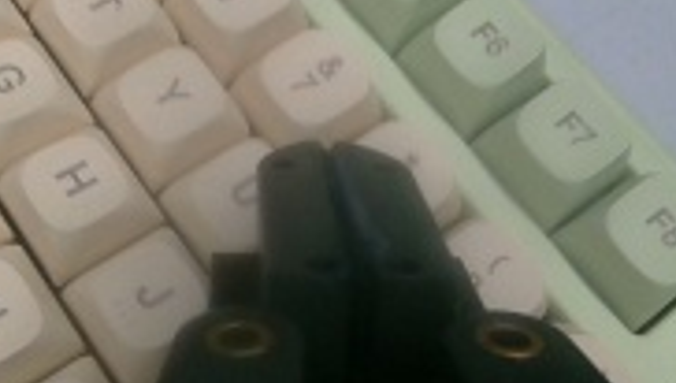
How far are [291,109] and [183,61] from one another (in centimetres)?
1.8

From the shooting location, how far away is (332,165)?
95 millimetres

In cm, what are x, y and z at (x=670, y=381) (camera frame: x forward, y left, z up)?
(11.9, -4.7, -2.7)

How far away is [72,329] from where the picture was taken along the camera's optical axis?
0.336 ft

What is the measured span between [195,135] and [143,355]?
0.106ft

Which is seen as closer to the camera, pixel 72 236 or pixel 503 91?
pixel 72 236

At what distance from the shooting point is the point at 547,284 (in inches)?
4.64

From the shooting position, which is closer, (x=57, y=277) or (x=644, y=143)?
(x=57, y=277)

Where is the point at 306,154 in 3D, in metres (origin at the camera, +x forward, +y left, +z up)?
(0.113, 0.005, 0.005)

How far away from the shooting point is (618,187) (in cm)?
12.3

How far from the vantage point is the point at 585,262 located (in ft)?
0.399

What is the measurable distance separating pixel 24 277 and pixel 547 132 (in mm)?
77

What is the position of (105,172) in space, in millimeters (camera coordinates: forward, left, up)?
(109, 32, 3)

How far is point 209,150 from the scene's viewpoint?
115 mm

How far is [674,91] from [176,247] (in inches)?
5.07

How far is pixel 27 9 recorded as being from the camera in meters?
0.123

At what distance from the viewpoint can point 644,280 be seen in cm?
11.7

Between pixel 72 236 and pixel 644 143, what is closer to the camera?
pixel 72 236

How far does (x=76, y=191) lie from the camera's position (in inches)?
4.20

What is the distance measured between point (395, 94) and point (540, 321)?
58 millimetres

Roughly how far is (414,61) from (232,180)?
1.46 inches
